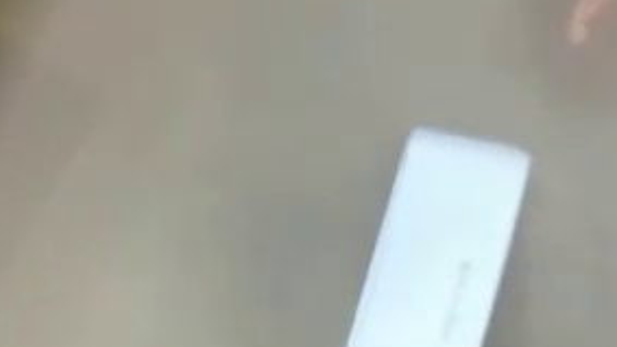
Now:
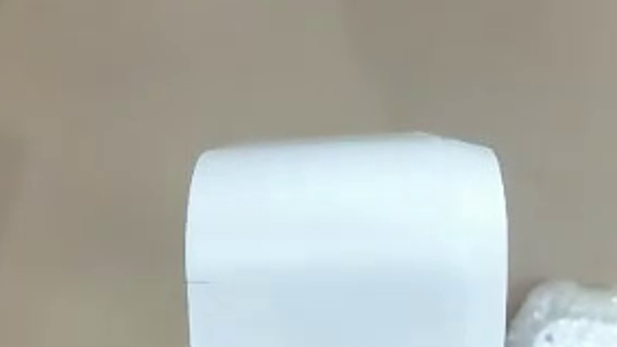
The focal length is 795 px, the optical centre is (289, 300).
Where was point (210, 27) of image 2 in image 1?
[324, 0]
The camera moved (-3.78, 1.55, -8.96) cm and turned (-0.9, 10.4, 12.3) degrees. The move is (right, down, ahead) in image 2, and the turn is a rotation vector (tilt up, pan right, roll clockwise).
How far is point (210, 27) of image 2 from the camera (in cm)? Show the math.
Match in image 1: (324, 0)
Lens distortion: too large to triangulate
Estimated depth ≈ 47.8 cm
